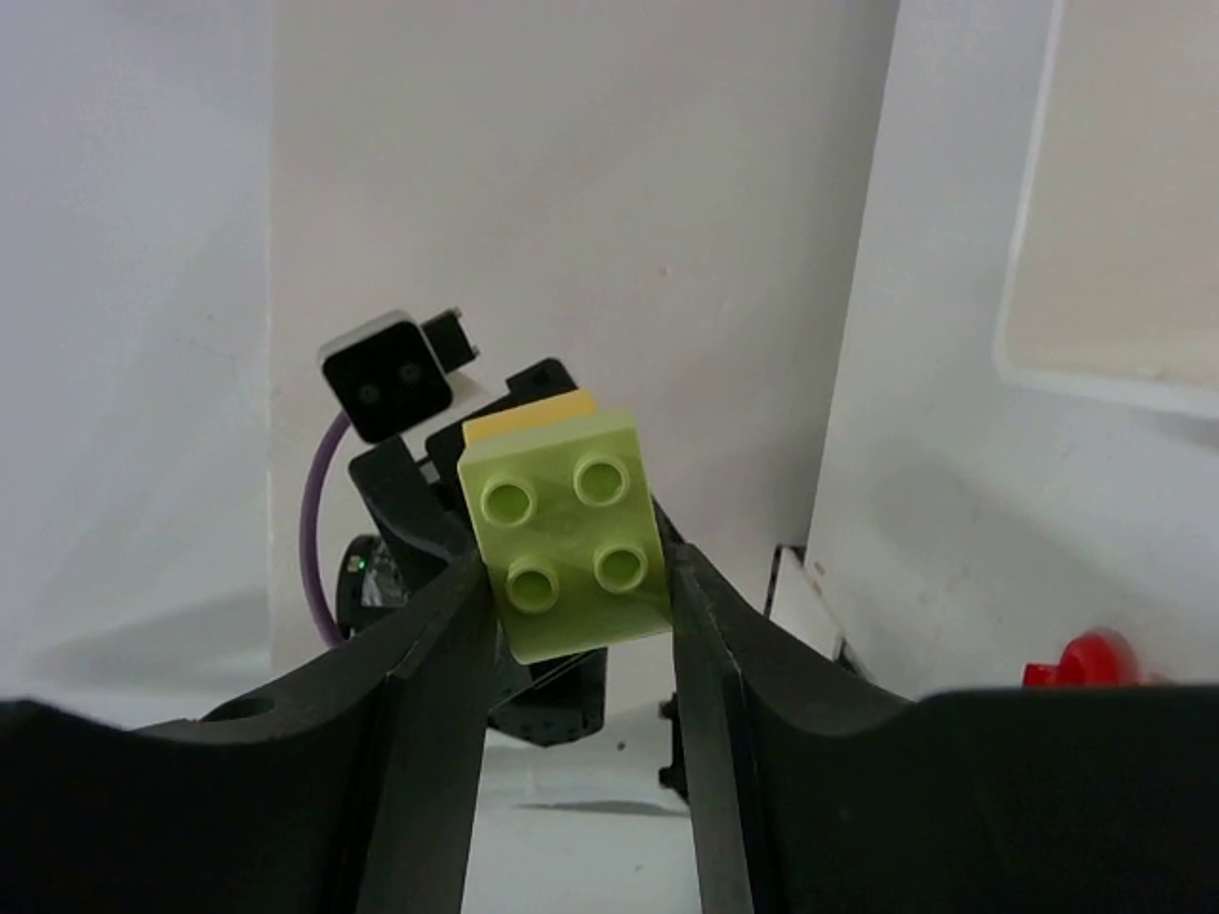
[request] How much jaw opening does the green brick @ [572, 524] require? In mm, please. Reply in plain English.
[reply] The span of the green brick @ [572, 524] from edge to edge is 32 mm.
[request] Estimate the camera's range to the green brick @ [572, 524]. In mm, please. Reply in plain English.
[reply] Looking through the camera, the green brick @ [572, 524] is about 135 mm away.
